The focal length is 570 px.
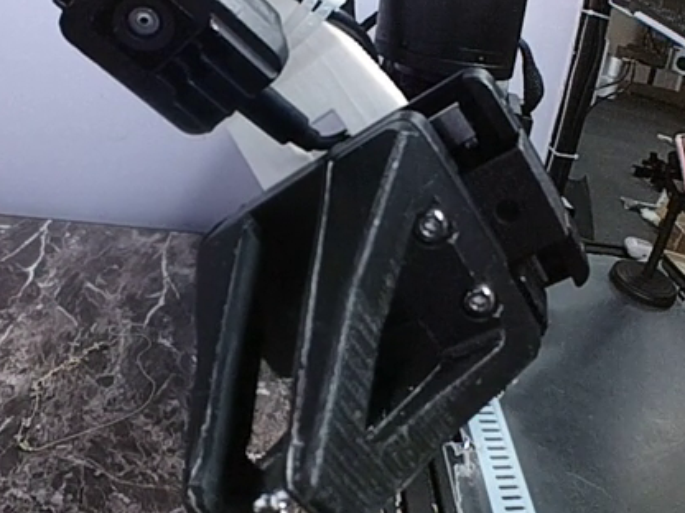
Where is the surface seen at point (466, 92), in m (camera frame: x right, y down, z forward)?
(0.032, -0.041, 0.136)

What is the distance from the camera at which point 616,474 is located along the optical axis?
1.496 feet

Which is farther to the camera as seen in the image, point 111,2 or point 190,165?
point 190,165

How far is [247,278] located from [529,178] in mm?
72

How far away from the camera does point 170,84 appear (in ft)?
0.415

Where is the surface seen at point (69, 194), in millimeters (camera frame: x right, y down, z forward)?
(-401, -92, 765)

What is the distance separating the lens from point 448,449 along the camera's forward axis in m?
0.461

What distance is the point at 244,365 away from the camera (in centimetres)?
11.0

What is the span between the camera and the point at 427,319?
127 millimetres

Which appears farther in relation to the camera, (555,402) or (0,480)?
(555,402)

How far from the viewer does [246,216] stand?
0.141 metres

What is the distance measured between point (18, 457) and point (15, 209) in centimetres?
52.6

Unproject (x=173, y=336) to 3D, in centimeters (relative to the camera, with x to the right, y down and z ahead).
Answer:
(-16.7, 8.0, 54.0)

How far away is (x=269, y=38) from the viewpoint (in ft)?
0.401

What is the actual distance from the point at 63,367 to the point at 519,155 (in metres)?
0.468

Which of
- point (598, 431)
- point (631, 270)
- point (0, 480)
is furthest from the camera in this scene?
point (631, 270)

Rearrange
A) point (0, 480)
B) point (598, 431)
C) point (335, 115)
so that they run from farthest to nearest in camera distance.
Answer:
point (598, 431) > point (0, 480) > point (335, 115)

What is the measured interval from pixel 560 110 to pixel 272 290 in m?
0.721

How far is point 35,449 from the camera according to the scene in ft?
1.260

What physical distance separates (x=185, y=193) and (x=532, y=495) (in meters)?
0.595

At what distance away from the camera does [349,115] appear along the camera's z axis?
0.151 m

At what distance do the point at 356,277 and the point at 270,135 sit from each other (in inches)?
2.47

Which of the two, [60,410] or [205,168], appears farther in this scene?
[205,168]
